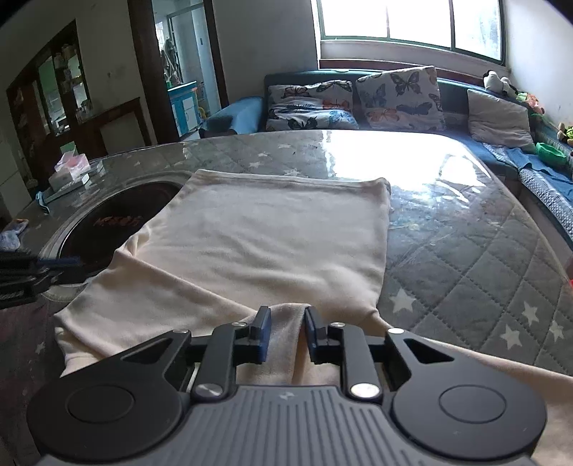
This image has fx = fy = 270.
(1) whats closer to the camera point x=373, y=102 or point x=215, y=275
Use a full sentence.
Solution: Of point x=373, y=102 and point x=215, y=275, nearest the camera position is point x=215, y=275.
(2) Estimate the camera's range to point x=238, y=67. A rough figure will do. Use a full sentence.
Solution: Point x=238, y=67 appears at a camera distance of 1.8 m.
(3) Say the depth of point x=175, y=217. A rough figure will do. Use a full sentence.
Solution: The distance between the camera and point x=175, y=217 comes out to 0.3 m.
